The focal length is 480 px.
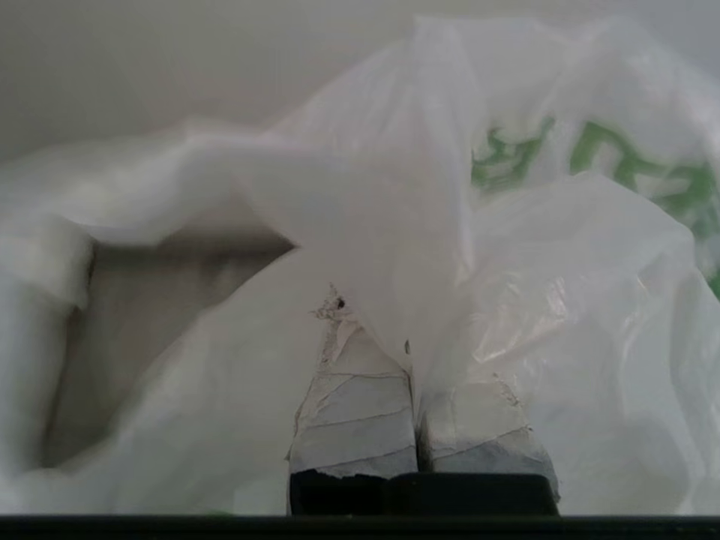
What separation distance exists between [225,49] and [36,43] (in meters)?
0.170

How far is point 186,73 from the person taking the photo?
0.494 meters

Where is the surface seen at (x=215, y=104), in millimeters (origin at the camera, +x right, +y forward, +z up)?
(-159, 530, 182)

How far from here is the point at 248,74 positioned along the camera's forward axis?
501mm

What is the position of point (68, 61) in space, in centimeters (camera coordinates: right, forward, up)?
(-28.0, 45.7, 20.0)

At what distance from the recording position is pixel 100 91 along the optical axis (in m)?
0.499

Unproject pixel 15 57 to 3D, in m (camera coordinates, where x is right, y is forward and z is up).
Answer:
(-0.325, 0.447, 0.200)

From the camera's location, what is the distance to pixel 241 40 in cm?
46.7

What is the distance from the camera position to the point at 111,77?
486mm

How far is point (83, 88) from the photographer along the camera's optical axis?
19.26 inches

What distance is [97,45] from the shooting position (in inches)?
17.76

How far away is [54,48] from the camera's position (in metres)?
0.445

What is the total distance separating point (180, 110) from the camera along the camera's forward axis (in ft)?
1.755

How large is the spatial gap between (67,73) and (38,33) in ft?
0.138
